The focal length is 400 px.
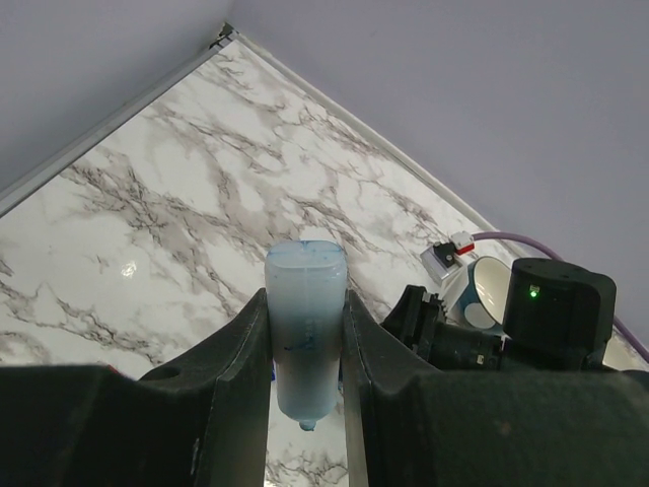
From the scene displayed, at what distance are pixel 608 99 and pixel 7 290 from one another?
2.430 ft

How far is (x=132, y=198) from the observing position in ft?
1.35

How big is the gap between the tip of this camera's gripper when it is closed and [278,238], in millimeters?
338

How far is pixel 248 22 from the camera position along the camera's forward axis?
650 mm

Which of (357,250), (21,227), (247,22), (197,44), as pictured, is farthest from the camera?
(247,22)

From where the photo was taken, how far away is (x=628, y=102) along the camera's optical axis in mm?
551

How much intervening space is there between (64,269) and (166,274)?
8.6 centimetres

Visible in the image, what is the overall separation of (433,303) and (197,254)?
245 millimetres

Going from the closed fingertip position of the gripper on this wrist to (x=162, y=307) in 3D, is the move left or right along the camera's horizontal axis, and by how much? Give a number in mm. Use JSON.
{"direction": "left", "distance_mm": 150}

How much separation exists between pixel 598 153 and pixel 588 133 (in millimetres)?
41

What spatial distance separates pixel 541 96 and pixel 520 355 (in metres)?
0.44

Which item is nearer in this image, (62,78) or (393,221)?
(62,78)

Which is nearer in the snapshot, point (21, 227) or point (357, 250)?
point (21, 227)

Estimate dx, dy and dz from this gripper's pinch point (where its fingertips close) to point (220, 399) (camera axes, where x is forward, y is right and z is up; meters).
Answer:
(-0.084, -0.011, -0.006)

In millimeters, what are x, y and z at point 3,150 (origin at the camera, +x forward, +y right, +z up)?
(335, -276, 83)

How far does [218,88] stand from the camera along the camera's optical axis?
21.72 inches

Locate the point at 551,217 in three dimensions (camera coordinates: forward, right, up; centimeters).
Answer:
(72.3, 41.1, 5.6)

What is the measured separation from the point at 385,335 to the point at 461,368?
271 mm

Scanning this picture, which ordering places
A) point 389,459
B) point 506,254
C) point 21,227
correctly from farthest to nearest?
point 506,254, point 21,227, point 389,459

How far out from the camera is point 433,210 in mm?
682

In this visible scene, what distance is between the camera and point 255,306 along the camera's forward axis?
12.2 centimetres

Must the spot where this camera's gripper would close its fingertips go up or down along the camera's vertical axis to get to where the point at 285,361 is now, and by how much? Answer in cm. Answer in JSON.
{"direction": "down", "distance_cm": 2.0}

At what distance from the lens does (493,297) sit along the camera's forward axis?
58.0 centimetres

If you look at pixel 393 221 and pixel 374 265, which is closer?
pixel 374 265

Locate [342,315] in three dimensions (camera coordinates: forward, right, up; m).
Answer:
(0.126, 0.005, -0.021)

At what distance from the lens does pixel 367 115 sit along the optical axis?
0.70 metres

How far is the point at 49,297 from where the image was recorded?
331 mm
